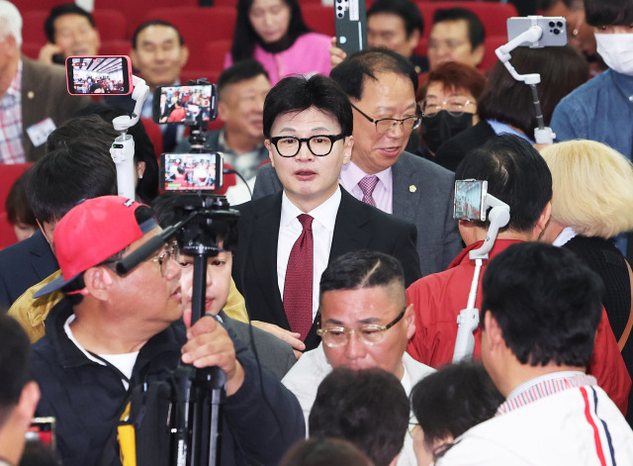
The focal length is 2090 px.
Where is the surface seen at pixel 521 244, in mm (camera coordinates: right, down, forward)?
(440, 25, 4481)

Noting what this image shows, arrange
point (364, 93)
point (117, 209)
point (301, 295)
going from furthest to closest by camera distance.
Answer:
point (364, 93) > point (301, 295) > point (117, 209)

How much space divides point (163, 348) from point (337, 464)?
180cm

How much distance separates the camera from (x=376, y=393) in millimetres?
4353

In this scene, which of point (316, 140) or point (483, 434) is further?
point (316, 140)

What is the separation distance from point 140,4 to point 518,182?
1062 centimetres

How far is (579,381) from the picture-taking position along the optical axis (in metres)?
4.16

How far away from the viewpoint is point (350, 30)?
28.7 feet

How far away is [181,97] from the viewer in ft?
15.0

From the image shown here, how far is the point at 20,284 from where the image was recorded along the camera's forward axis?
21.7 ft

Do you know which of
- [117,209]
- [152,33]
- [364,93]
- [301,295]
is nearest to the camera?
[117,209]

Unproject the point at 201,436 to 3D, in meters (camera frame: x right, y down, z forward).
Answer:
(-0.24, 0.42, 4.31)

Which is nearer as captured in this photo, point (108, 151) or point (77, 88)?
point (77, 88)

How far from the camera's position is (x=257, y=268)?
6.54m

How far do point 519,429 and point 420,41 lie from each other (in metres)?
11.2

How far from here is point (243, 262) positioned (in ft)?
21.4

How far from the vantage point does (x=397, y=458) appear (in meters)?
4.40

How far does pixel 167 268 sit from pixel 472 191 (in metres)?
0.88

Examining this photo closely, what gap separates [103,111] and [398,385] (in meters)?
3.46

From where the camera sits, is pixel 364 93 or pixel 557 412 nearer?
pixel 557 412

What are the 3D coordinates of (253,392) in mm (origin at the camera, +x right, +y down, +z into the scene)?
(-144, 364, 4774)

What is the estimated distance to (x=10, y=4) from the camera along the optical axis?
11.9m

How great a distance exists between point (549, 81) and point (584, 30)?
464cm
